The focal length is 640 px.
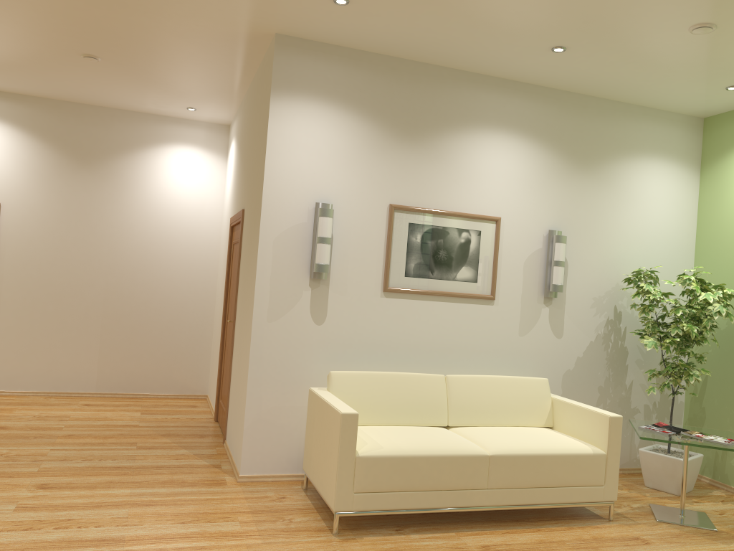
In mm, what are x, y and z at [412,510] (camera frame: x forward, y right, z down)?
(4007, 287, 1480)

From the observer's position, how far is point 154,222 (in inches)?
297

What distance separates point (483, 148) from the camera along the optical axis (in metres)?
5.31

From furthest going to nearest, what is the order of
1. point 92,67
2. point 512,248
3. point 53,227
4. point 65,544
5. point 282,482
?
point 53,227
point 92,67
point 512,248
point 282,482
point 65,544

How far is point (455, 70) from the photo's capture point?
5.22 m

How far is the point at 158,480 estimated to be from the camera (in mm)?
4596

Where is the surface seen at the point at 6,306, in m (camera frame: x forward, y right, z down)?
(7.05, -4.00, 0.35)

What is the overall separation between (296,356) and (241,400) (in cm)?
56

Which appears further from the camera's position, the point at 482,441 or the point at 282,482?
the point at 282,482

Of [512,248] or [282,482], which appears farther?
[512,248]

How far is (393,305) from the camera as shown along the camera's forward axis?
507 centimetres

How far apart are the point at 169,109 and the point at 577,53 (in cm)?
459

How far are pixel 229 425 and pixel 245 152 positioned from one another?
8.22 feet

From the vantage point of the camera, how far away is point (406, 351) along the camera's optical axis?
511cm

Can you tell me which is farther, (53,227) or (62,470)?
(53,227)

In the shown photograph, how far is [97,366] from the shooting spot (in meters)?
7.35

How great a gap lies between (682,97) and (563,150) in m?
1.11

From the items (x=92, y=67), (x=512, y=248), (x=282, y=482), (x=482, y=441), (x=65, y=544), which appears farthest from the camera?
(x=92, y=67)

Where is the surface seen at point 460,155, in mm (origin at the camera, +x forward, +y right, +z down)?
(5243, 772, -990)

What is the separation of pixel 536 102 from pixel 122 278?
497 cm

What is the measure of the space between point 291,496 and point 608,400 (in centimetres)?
301

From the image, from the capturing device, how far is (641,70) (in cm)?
495

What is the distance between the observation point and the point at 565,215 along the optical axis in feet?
18.2
